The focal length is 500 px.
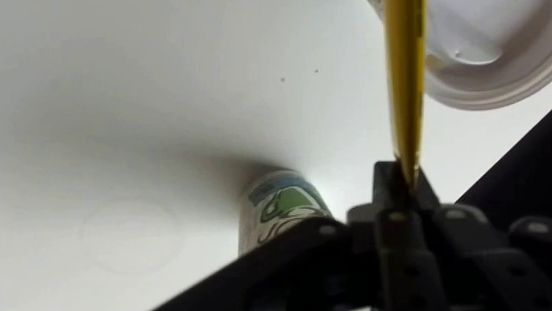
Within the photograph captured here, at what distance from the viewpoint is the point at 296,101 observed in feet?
1.103

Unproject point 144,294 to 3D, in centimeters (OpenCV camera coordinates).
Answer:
(-10.3, 11.0, 40.4)

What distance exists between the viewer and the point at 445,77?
214 mm

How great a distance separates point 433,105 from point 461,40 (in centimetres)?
14.5

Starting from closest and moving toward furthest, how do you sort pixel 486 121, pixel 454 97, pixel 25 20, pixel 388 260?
pixel 388 260 → pixel 454 97 → pixel 25 20 → pixel 486 121

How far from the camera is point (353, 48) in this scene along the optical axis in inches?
12.70

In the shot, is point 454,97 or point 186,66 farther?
point 186,66

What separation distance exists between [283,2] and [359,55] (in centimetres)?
6.2

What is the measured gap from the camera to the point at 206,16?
0.299 metres

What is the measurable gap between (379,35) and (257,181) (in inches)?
5.21

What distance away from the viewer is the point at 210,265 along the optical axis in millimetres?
399

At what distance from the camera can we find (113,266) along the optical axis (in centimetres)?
38.5

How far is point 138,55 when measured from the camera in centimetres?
30.6

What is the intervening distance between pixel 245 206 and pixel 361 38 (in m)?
0.137

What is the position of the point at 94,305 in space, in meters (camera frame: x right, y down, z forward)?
(-0.141, 0.117, 0.402)

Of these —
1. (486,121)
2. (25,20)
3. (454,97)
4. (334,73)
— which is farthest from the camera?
(486,121)

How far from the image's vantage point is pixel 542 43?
0.217 meters

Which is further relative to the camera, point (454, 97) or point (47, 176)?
point (47, 176)

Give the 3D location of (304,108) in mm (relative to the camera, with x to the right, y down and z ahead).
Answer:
(20, -32, 340)

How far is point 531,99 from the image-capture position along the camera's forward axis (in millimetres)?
363

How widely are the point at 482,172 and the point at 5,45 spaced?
1.123 ft

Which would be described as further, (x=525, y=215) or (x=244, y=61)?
(x=525, y=215)

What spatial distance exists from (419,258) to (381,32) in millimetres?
243
